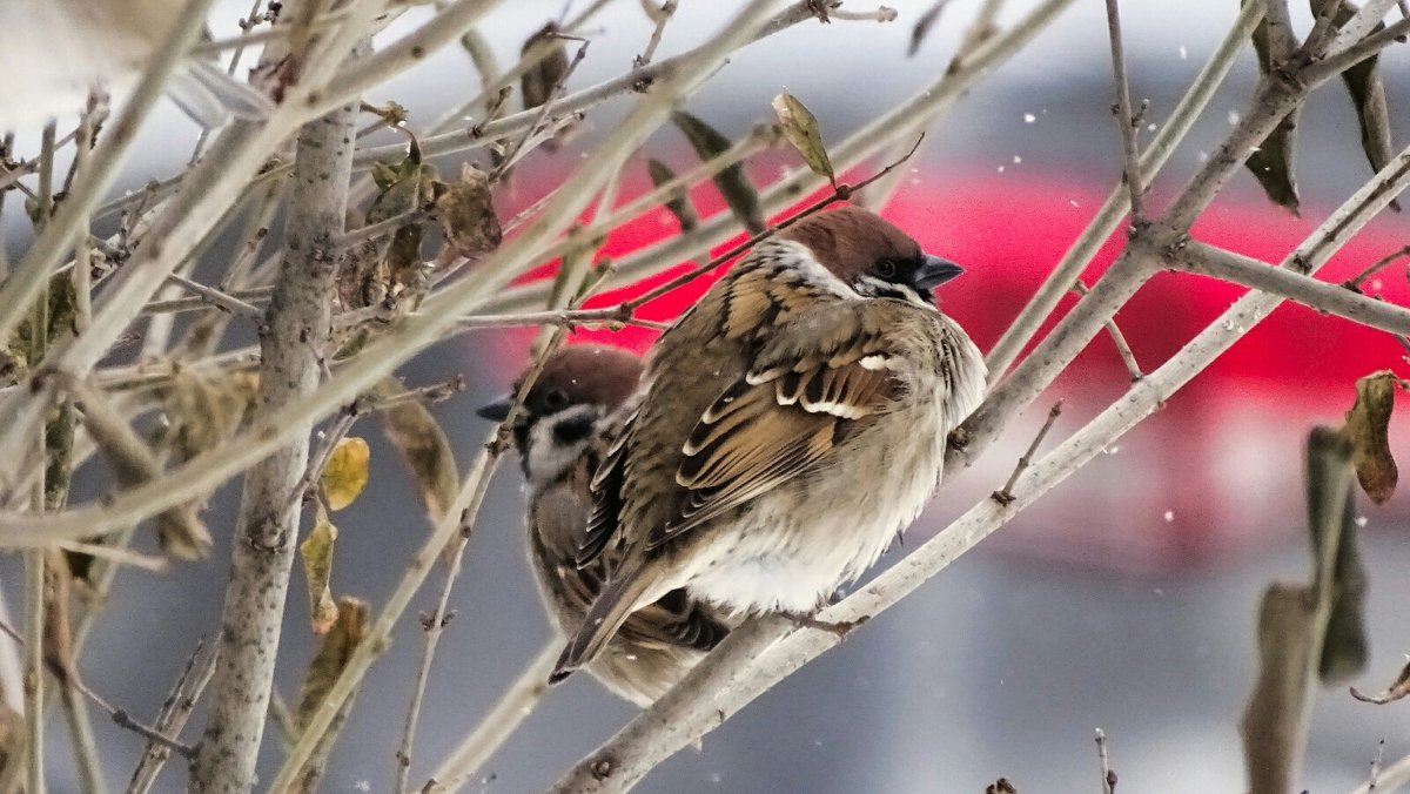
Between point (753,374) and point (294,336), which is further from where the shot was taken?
point (753,374)

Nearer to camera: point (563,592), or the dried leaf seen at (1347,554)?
the dried leaf seen at (1347,554)

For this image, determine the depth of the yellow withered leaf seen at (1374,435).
approx. 50.5 centimetres

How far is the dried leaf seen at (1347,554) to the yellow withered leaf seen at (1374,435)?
approx. 4.2 centimetres

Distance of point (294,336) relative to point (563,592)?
approx. 17.6 centimetres

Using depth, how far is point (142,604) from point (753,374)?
approx. 29.8 centimetres

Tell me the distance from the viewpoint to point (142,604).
approx. 80.0 centimetres

